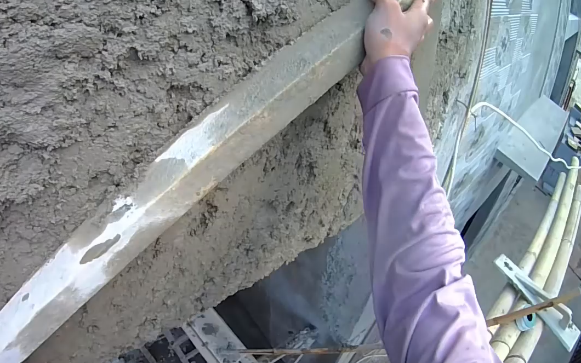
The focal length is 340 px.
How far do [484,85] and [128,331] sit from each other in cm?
114.0

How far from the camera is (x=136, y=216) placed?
275mm

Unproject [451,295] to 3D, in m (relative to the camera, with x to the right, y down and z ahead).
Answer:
(0.164, 0.103, 0.292)

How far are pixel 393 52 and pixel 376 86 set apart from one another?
4.1 cm

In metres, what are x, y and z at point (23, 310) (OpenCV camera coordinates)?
(-0.271, 0.131, 0.249)

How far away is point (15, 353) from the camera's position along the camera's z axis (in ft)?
0.79

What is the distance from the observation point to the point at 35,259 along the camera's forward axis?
0.892 feet

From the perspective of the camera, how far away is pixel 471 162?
4.140 feet

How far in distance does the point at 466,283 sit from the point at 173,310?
422 millimetres

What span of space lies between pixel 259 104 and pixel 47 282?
0.898 ft

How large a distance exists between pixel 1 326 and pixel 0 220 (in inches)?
5.37

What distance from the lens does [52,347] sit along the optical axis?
346 mm

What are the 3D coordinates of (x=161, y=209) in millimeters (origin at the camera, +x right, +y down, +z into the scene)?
(-115, 24, 287)

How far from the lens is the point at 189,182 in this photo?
29.3 cm

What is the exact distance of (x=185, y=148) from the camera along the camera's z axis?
0.30 meters

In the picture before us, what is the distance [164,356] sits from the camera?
325.9cm

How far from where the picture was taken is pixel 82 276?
264mm
